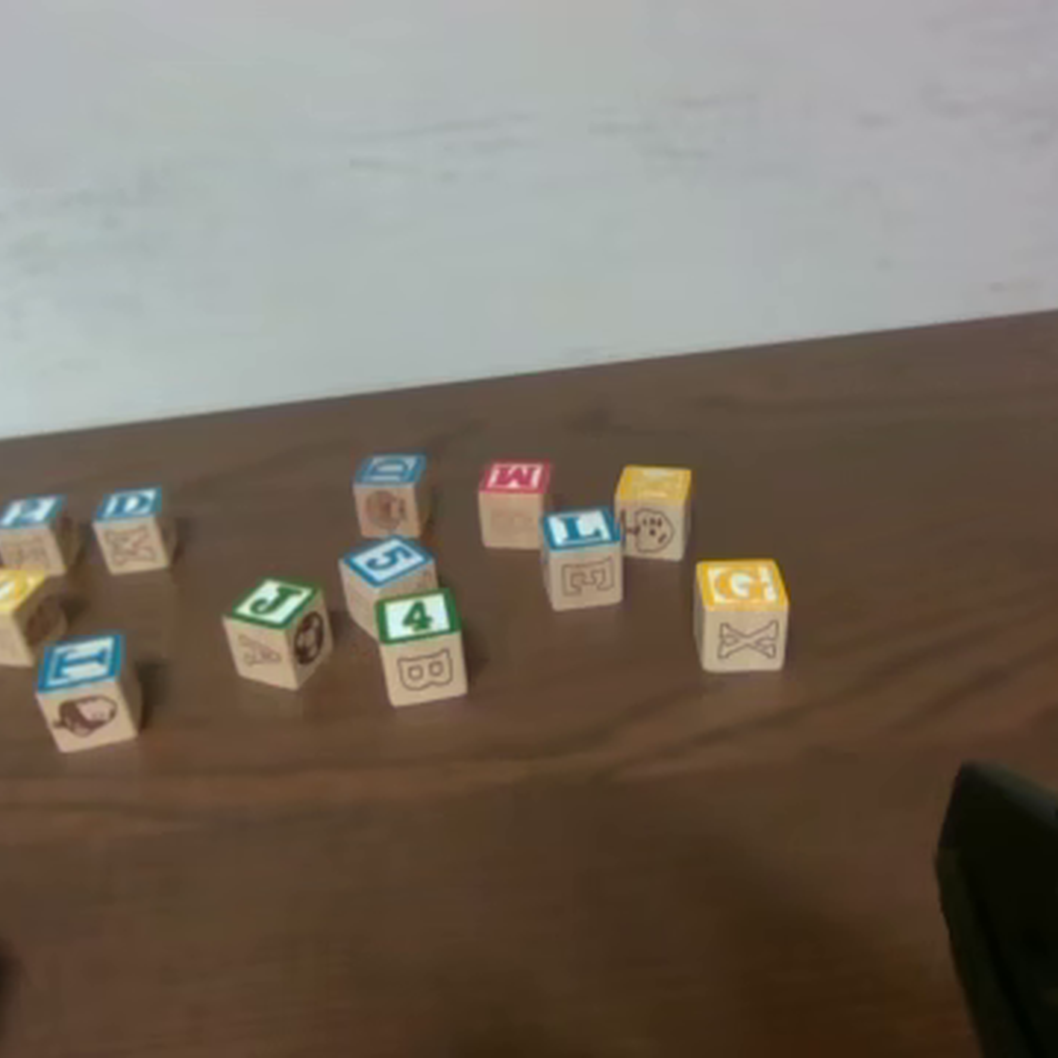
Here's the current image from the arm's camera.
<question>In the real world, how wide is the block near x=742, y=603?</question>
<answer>roughly 3.2 cm</answer>
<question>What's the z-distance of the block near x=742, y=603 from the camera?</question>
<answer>It's roughly 34.4 cm from the lens.</answer>
